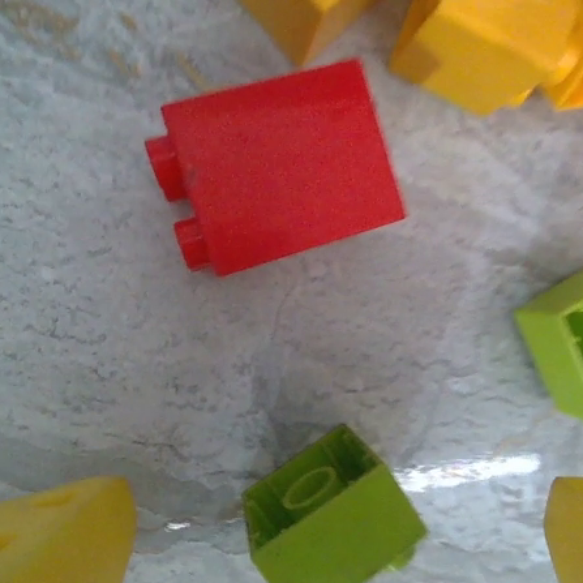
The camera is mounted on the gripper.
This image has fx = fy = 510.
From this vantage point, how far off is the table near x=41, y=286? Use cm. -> ~11 centimeters
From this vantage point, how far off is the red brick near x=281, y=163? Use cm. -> ~9 centimeters
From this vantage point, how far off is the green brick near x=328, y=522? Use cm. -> ~10 centimeters
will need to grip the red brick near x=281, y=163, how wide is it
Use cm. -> ~3 centimeters
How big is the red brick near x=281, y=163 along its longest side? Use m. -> ~0.05 meters
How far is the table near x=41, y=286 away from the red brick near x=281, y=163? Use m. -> ~0.06 meters
